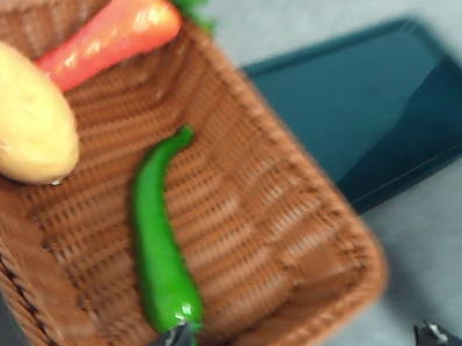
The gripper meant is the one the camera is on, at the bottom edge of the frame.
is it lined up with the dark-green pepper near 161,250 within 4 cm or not no
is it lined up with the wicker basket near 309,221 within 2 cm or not no
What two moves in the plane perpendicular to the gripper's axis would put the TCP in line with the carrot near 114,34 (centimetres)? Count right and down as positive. -12.7, -7.3
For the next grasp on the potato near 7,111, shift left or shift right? left
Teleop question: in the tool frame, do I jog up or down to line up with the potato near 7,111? up
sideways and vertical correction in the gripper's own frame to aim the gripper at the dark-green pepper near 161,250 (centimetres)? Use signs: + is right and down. -8.6, 4.8
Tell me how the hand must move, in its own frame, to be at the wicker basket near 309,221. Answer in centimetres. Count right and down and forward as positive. 0.2, 4.3, 21.4
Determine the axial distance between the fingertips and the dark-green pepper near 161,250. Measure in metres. 0.175
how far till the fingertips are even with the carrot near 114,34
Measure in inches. 10.2
